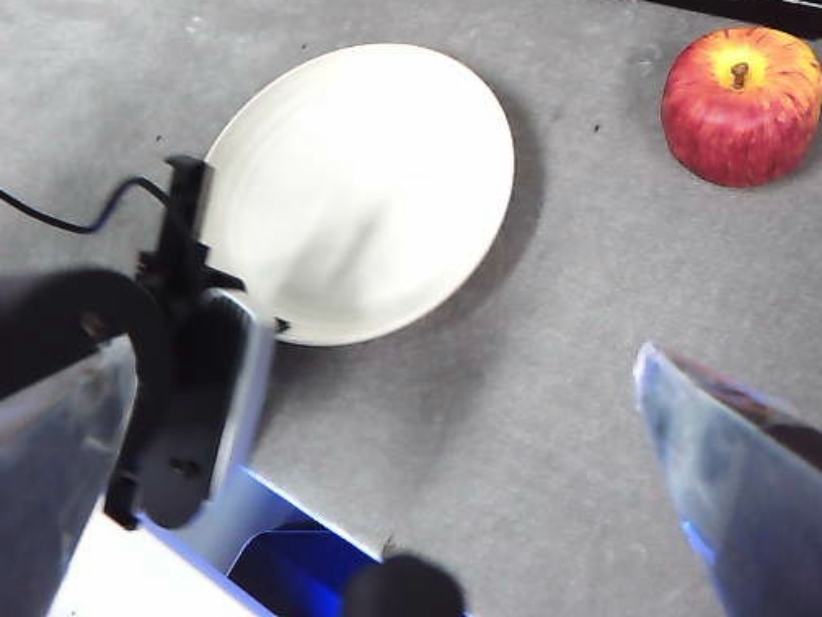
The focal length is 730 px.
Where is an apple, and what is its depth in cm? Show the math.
Pixel: (742, 98)
Edge pixels: (722, 183), (760, 28)
Size in pixels = sqrt((760 - 722)**2 + (183 - 28)**2) = 160 px
True size ~ 7.4 cm
Depth = focal length * true size / size in pixels = 730 * 7.4 / 160 = 33.8 cm
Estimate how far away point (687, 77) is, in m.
0.346
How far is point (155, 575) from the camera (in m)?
0.388
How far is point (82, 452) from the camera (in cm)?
10.9
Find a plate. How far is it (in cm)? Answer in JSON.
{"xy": [362, 183], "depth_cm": 45.2}
